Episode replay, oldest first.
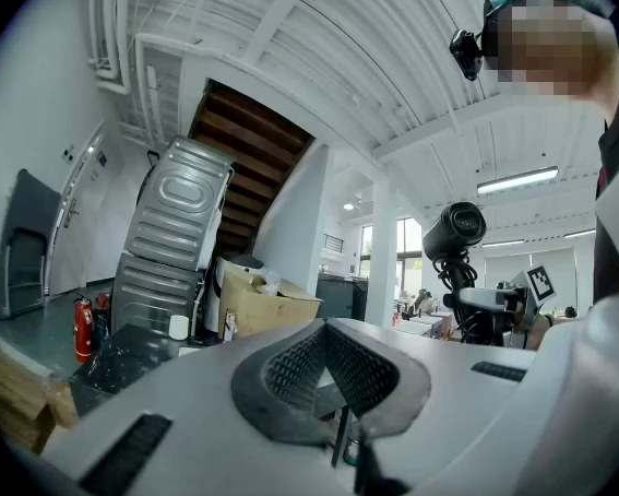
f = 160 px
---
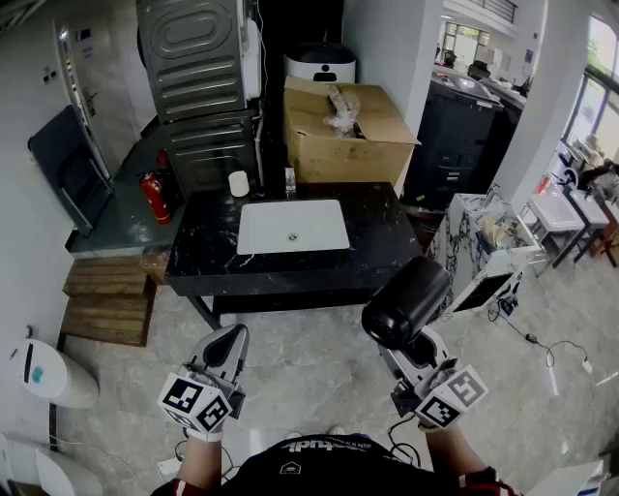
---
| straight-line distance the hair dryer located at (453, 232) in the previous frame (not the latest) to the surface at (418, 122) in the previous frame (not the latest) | 2.0 meters |
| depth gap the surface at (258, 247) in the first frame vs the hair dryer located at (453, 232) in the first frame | 2.5 meters |
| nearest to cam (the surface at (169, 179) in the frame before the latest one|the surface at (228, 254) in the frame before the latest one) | The surface at (169, 179) in the frame before the latest one |
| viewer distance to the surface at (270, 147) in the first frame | 1.7 meters |
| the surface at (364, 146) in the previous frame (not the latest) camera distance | 1.7 meters |
